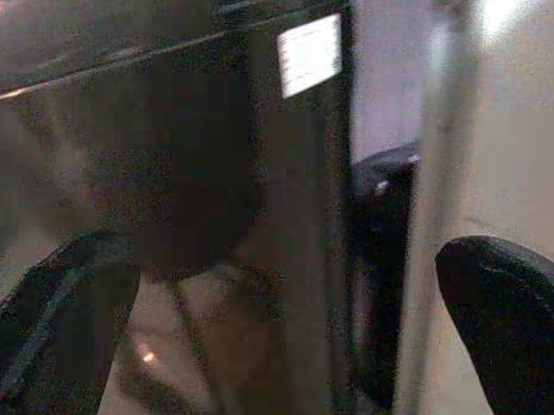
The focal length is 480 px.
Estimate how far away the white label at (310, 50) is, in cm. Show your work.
Actual size ~ 4.8 cm
Edges: (308, 23), (314, 85)
Size in the image = sqrt((314 - 308)**2 + (85 - 23)**2) = 62 px
Distance from the camera = focal length * actual size / size in the image = 480 * 4.8 / 62 = 37.2 cm
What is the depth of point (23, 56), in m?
0.24
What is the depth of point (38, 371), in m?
0.07
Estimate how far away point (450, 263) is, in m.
0.10
